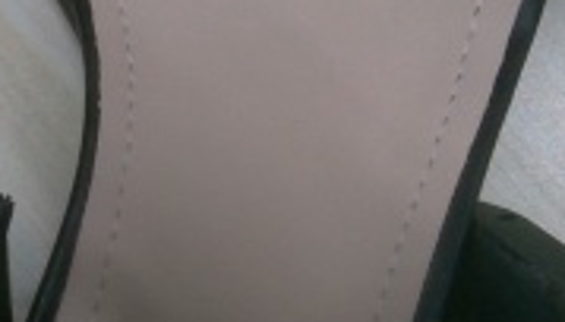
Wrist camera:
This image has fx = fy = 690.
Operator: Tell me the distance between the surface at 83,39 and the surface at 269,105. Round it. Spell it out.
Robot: three centimetres
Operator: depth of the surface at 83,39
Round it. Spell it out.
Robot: ten centimetres
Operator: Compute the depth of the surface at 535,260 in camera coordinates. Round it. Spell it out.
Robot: eight centimetres
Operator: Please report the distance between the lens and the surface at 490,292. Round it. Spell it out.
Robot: nine centimetres
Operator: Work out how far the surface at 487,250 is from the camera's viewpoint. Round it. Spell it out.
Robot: nine centimetres
